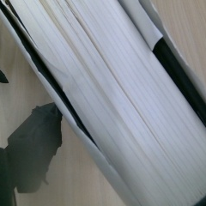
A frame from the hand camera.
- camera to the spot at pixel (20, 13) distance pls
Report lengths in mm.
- 87 mm.
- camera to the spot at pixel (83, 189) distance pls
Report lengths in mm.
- 245 mm.
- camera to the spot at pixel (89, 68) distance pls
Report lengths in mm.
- 85 mm.
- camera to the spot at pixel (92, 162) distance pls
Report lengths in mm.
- 255 mm.
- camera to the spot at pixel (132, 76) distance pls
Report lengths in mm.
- 85 mm.
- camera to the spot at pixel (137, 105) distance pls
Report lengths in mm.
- 84 mm.
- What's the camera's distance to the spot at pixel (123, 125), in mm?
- 83 mm.
